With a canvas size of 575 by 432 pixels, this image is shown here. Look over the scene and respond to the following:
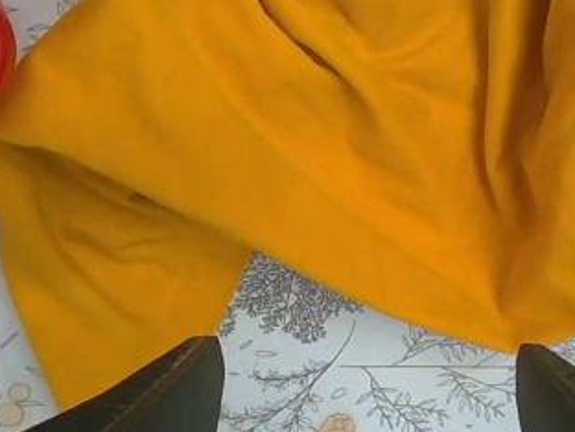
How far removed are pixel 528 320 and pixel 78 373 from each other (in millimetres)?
180

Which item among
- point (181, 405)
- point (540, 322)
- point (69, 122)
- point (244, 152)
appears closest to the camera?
point (181, 405)

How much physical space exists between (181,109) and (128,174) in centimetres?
2.8

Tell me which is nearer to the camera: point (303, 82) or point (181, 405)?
point (181, 405)

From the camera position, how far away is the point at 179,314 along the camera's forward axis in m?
0.303

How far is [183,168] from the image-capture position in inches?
9.83

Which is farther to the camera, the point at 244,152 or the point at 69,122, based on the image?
the point at 244,152

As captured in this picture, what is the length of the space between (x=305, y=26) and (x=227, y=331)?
12.9cm

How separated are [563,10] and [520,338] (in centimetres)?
12.8

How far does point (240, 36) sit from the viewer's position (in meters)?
0.270

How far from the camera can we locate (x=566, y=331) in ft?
0.915

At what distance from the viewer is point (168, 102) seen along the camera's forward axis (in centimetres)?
24.8

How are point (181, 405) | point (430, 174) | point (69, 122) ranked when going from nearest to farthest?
point (181, 405), point (69, 122), point (430, 174)

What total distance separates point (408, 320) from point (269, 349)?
72 mm

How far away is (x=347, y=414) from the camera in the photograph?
1.071 ft

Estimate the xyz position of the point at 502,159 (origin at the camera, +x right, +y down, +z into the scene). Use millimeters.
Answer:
(88, -23, 292)

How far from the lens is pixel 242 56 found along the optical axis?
10.74 inches

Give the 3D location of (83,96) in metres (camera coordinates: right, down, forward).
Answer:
(-0.064, -0.037, 0.241)

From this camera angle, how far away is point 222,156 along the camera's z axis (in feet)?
0.843

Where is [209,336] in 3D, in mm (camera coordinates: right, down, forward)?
(-16, 25, 148)

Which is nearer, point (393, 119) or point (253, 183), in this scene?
point (253, 183)

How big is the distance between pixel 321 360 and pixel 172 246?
0.085m

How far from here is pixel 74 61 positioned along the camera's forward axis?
0.241 meters
